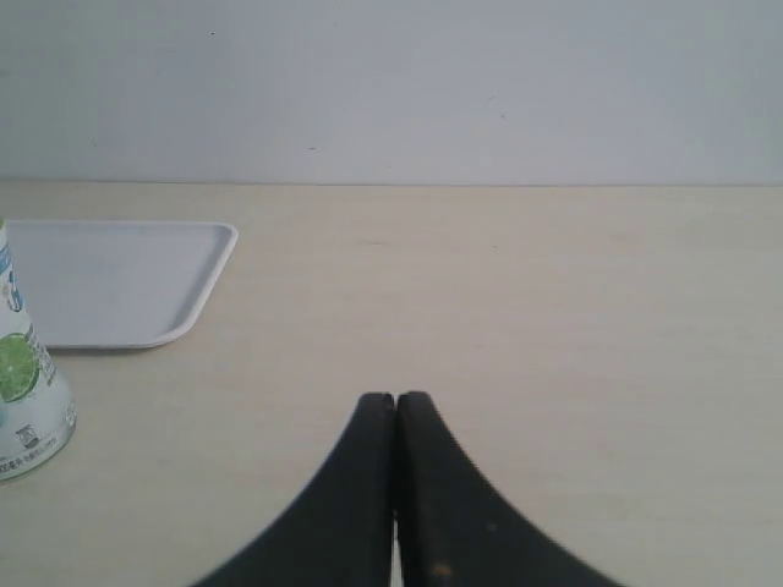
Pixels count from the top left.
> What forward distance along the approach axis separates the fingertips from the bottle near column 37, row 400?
19.2 centimeters
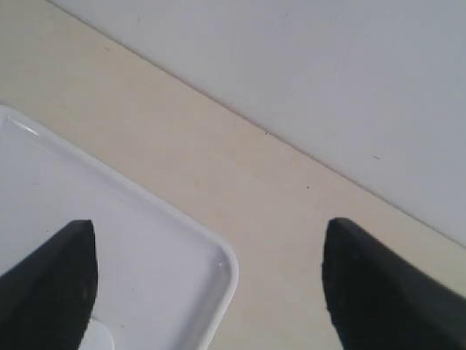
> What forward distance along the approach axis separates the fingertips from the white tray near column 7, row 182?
21.0 centimeters
